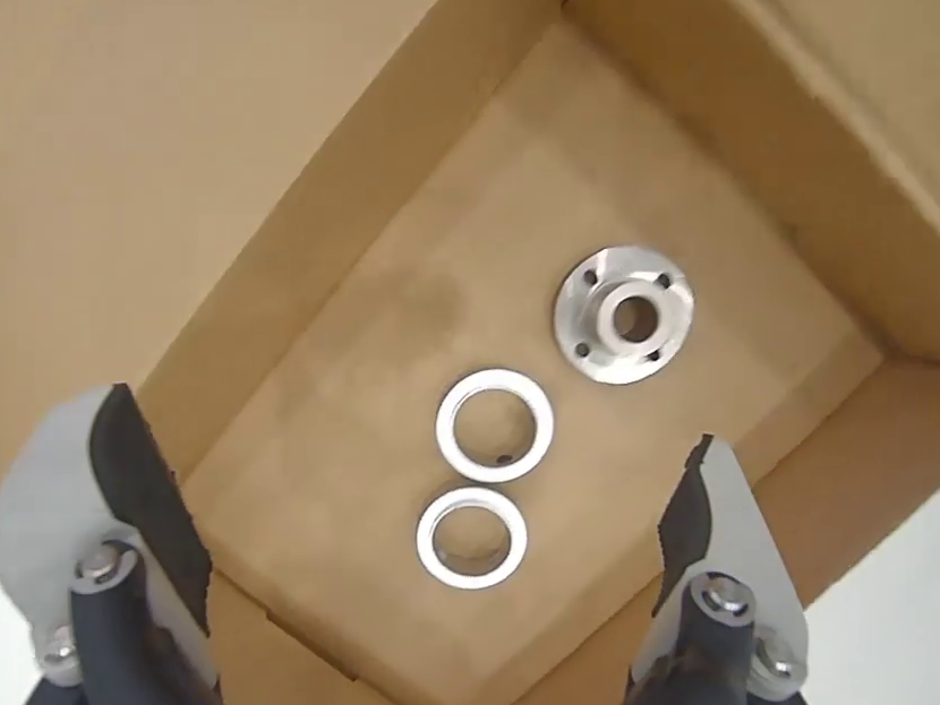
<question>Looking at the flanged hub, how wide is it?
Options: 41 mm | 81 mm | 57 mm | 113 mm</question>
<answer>57 mm</answer>
